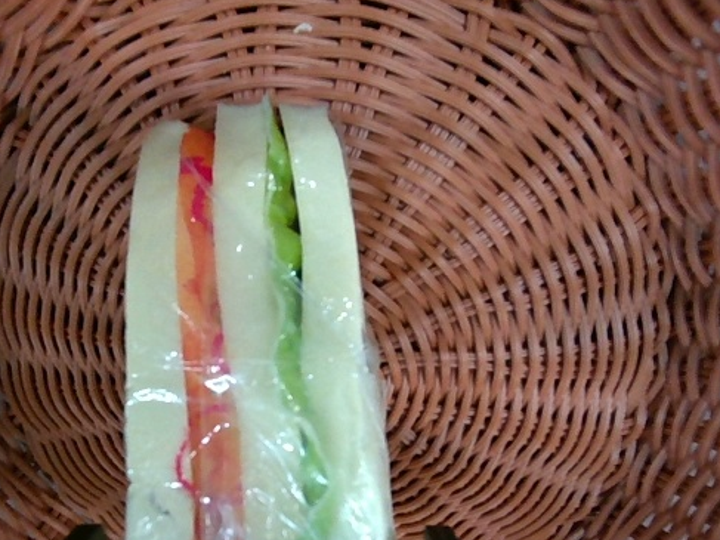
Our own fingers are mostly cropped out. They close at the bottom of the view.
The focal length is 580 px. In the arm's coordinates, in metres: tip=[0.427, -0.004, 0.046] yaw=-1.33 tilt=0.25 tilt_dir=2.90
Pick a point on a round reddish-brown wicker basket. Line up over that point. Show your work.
Round reddish-brown wicker basket: at (565, 153)
Spot straight below the gripper: (287, 466)
Error right in the picture ~ 0.075 m
Error up in the picture ~ 0.102 m
Picture right, in the arm's axes = (cos(yaw), sin(yaw)) = (cos(-1.33), sin(-1.33)) = (0.238, -0.971)
Picture up, in the arm's axes = (-sin(yaw), cos(yaw)) = (0.971, 0.238)
Move = error right * picture right + error up * picture up = 0.075 * (0.238, -0.971) + 0.102 * (0.971, 0.238) = (0.117, -0.049) m
Goal = tip + move = (0.427, -0.004) + (0.117, -0.049) = (0.544, -0.053) m
Distance to move = sqrt(0.117**2 + (-0.049)**2) = 0.127 m
Lined up already (within 0.02 m)? 0.127 >= 0.02, so no
